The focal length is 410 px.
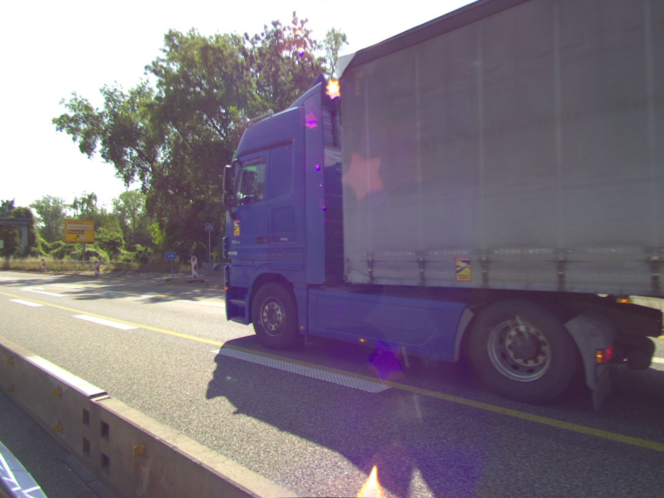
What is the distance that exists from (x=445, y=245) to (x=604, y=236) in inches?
81.4

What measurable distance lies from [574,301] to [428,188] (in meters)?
1.91

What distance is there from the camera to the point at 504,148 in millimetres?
4071

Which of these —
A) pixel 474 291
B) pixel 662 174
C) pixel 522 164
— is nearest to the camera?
pixel 662 174

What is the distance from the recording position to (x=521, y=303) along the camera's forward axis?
13.9ft

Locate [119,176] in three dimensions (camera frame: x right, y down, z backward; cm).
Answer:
(-2021, -672, -3906)

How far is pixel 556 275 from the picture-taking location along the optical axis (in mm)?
3732

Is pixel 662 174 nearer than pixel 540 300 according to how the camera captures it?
Yes

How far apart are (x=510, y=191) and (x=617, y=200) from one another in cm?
86

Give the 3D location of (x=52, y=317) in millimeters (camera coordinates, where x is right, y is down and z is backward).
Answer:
(-6941, 1650, -10206)

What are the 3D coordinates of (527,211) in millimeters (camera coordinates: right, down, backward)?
(1841, -350, -3930)

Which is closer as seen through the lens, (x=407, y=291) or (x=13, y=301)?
(x=407, y=291)

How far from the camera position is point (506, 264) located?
160 inches

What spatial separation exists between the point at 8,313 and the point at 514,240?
12.7 metres

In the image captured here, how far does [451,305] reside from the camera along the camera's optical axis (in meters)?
4.46

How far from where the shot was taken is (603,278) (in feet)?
11.6

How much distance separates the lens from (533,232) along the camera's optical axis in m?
3.89

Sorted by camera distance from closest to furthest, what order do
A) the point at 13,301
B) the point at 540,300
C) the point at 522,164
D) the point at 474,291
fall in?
the point at 522,164 → the point at 540,300 → the point at 474,291 → the point at 13,301

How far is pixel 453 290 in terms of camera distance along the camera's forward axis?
5313 mm

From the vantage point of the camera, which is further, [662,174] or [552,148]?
[552,148]

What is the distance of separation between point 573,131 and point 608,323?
1.65 meters

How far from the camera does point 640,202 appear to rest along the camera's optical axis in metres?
3.39

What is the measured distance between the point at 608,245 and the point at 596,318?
636 mm
